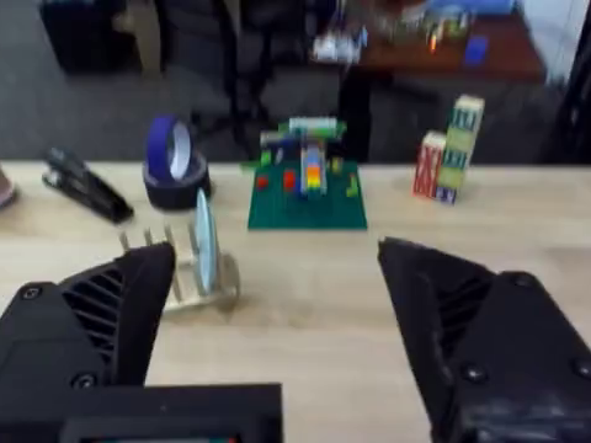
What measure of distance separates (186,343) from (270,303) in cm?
10.1

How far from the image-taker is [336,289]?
52.2 centimetres

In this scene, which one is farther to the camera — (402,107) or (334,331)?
(402,107)

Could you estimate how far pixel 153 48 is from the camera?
3.083m

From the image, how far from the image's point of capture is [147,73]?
3280 millimetres

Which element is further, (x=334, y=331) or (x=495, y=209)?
(x=495, y=209)

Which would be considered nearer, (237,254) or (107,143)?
(237,254)

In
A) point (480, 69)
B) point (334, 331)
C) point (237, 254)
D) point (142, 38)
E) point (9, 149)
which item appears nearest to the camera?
point (334, 331)

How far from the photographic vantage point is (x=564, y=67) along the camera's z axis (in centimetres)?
226.3

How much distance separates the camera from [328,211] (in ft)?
2.045

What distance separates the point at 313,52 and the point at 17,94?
2.621 meters

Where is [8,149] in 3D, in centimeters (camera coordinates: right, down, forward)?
(-163.9, -41.1, 248.2)

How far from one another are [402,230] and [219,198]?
0.260 metres

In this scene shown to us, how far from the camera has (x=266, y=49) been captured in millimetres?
1930

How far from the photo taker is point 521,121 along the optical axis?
8.263ft

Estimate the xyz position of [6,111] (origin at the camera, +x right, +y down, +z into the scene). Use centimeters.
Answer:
(-188.5, -72.0, 283.9)

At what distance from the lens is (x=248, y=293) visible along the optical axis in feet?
1.698

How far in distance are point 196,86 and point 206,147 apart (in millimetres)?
349

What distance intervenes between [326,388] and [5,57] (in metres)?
4.257

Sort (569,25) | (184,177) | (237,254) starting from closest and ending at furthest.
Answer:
(237,254), (184,177), (569,25)

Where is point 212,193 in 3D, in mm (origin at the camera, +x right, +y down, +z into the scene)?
(-124, -41, 662)

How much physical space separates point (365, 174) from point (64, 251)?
1.444 feet

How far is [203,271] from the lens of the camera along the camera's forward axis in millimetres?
465
